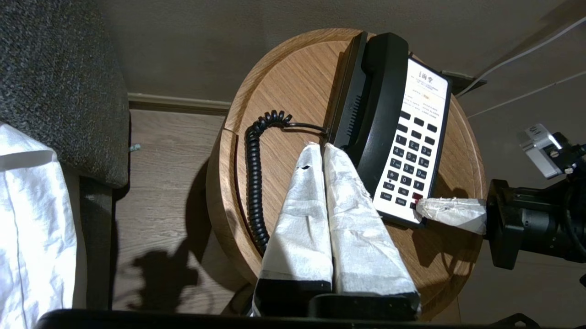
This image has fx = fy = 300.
How far from the camera would you say the point at (338, 103) is? Answer: 358 millimeters.
Is the point at (299, 16) in excess of 780 millimeters from the lens? Answer: Nope.
Let me know the depth of the point at (507, 52). Answer: 663 millimeters.
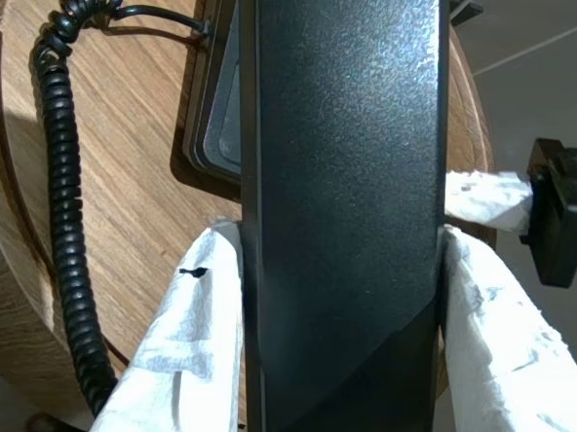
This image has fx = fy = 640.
How far from the camera would you say the point at (362, 232) is? Answer: 90 millimeters.
Is the point at (426, 408) in excess of 50 millimeters from the lens? Answer: Yep.
Let me know the depth of the point at (419, 411). Answer: 93 millimeters.
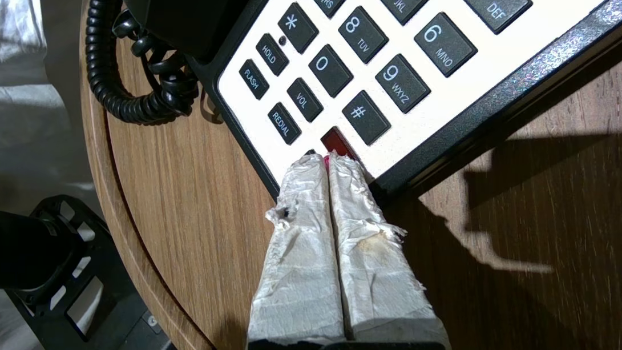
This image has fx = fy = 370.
How far from the camera would you say the point at (302, 96) is? Answer: 132 millimeters.
Is the point at (239, 225) in excess of 100 millimeters from the lens? Answer: Yep.
Let me know the depth of the point at (117, 65). Answer: 241 millimeters.
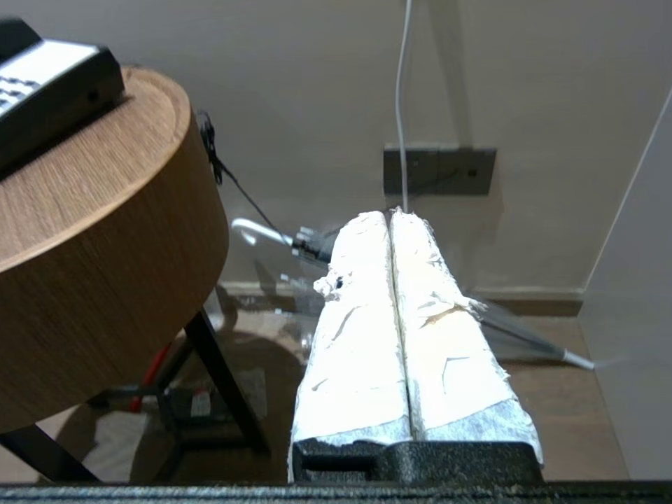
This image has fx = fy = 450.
How far from the camera would you say the point at (655, 56) is? Answer: 562 millimeters.
Is the point at (636, 355) in excess of 1700 millimeters from the lens? Answer: Nope.
Let me know the depth of the point at (128, 123). Answer: 452 millimeters.
